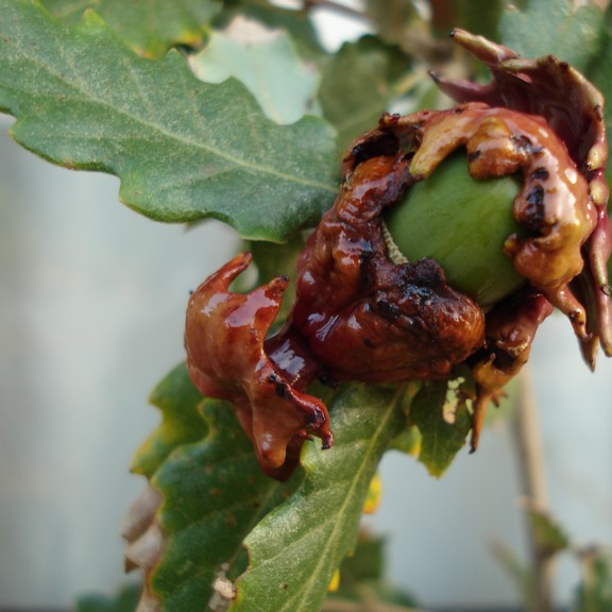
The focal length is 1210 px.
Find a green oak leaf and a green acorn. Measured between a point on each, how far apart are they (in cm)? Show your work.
Green oak leaf: pixel (321, 507), depth ≈ 11.8 cm
Green acorn: pixel (460, 228), depth ≈ 11.0 cm
Offset in the image plane ≈ 3.0 cm
Depth offset = 11.8 - 11.0 = 0.8 cm
Distance = sqrt(offset in the image plane^2 + depth offset^2) = sqrt(3.0^2 + 0.8^2) = 3.1 cm
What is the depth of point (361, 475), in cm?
12.2
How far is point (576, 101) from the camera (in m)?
0.114
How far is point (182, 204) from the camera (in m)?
0.122
